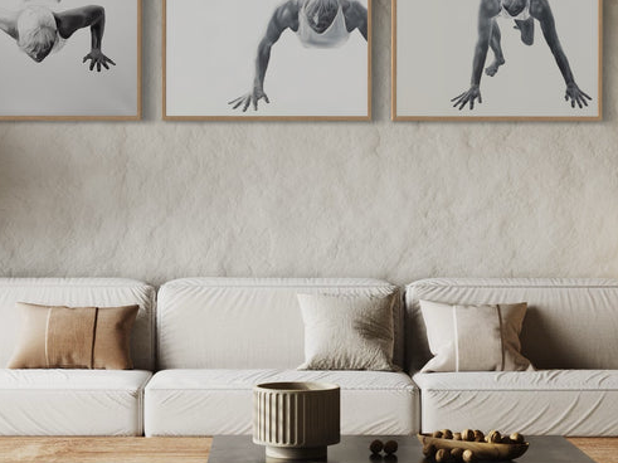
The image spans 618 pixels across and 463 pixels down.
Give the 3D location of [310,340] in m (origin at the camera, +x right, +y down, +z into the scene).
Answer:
(0.00, 0.46, 5.55)

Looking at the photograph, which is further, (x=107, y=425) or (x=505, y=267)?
(x=505, y=267)

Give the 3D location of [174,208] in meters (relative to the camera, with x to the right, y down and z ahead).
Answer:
(-0.63, -0.11, 6.01)

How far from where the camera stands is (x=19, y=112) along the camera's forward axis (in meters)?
5.94

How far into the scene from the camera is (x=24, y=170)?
5980 mm

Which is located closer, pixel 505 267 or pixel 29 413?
pixel 29 413

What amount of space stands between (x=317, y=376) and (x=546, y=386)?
0.93 m

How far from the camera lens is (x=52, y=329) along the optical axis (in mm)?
5469

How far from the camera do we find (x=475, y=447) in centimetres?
365

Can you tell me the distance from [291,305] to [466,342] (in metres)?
0.80

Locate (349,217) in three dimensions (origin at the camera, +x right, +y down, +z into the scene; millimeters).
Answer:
(187, -69, 6044)

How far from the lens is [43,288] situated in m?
5.76

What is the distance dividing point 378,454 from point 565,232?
8.65ft

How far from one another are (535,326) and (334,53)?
5.09 feet

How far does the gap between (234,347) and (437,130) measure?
1.39 m

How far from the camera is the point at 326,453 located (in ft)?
12.3

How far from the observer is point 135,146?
6.00 metres

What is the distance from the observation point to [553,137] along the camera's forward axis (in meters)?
6.06

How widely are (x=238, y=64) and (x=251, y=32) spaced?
0.54ft

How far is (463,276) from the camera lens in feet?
19.9
